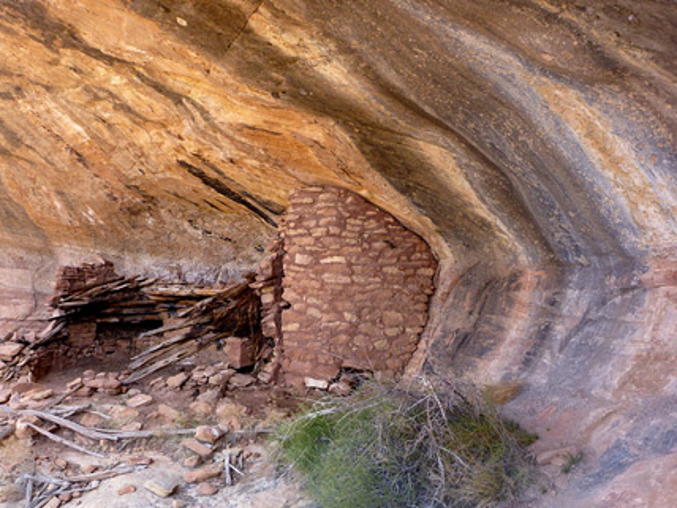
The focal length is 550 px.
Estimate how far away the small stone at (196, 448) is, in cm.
380.2
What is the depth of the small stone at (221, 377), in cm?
517.6
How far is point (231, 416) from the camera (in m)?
4.447
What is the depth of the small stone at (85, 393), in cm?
510.5
